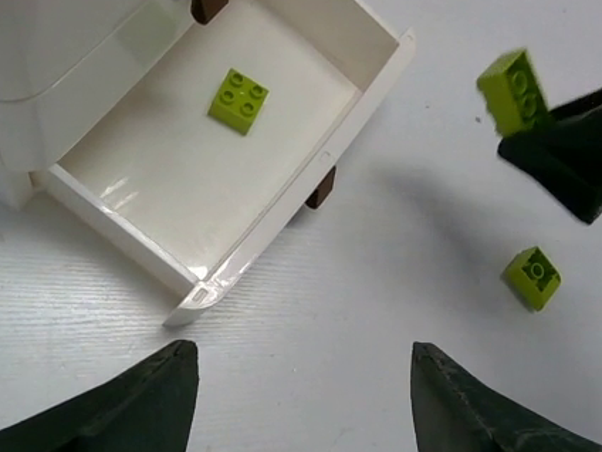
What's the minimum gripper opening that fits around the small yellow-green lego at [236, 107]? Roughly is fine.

3 cm

